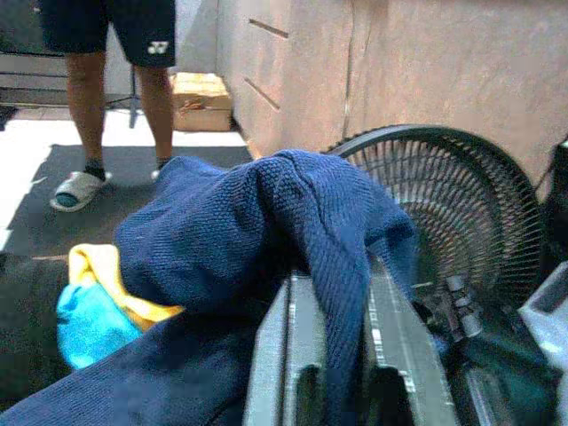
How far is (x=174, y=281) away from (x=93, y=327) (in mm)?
211

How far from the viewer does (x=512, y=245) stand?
43.4 cm

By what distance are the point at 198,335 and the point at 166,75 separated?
1181 mm

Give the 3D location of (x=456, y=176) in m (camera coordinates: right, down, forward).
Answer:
(0.182, -0.041, 0.387)

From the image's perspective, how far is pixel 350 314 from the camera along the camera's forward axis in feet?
0.217

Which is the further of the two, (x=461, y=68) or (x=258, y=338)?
(x=461, y=68)

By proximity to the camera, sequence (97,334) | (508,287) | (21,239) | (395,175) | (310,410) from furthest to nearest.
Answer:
(21,239)
(508,287)
(395,175)
(97,334)
(310,410)

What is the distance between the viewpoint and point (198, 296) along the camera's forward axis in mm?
97

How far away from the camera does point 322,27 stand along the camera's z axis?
3.335 feet

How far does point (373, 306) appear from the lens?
67 millimetres

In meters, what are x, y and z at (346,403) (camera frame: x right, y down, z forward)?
(0.011, 0.034, 0.066)

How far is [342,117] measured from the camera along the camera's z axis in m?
0.965

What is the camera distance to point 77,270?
0.285m

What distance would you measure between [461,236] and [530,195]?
3.42 inches

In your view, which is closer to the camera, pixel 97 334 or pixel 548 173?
pixel 97 334

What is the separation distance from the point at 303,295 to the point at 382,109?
0.816 m

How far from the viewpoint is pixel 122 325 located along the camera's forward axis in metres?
0.262

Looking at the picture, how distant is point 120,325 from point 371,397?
0.805 feet

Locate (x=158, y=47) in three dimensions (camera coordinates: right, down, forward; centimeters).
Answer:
(-37.1, -48.6, 104.6)

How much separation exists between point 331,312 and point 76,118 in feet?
4.192

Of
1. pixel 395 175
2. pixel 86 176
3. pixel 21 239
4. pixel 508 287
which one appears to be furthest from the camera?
pixel 86 176

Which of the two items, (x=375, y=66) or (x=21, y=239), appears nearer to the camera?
(x=375, y=66)

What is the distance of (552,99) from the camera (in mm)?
481
